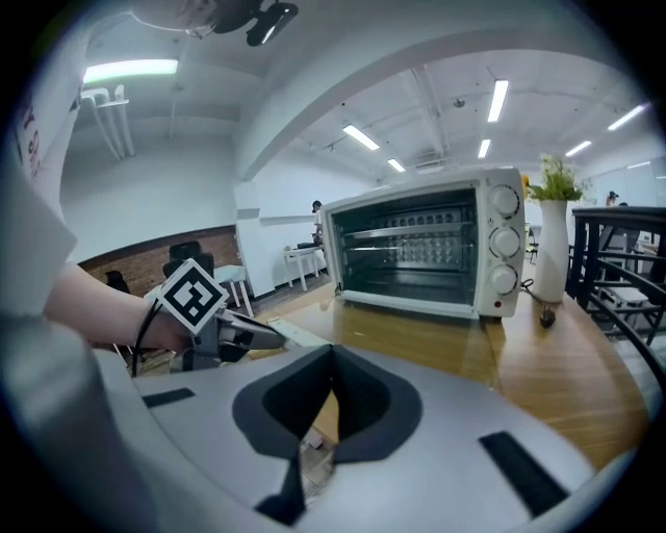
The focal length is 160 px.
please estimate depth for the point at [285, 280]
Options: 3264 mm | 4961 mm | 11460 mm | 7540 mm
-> 3264 mm
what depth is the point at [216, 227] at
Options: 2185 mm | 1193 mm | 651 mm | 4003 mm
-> 2185 mm
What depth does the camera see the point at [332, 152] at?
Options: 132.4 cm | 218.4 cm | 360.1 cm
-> 360.1 cm
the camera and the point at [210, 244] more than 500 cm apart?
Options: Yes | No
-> No
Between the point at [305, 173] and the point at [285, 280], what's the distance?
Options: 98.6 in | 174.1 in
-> 98.6 in
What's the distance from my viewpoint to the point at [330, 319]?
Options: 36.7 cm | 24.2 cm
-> 36.7 cm
